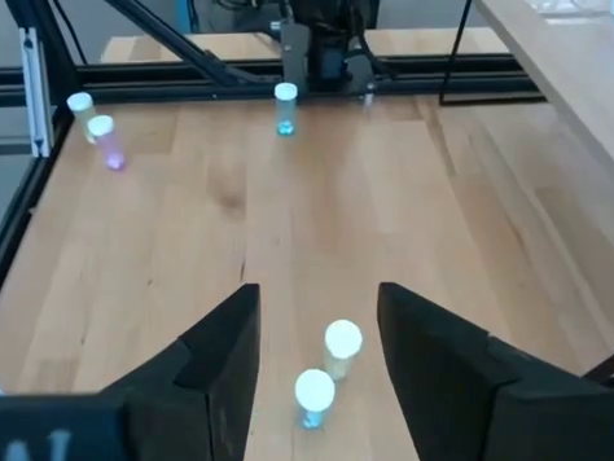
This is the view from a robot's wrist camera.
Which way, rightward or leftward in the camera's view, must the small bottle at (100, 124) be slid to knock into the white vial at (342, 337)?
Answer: rightward
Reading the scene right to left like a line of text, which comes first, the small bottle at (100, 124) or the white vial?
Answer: the white vial
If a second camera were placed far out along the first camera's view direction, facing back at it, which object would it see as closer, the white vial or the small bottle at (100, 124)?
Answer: the small bottle
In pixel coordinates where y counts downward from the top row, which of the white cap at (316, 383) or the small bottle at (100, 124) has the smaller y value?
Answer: the small bottle
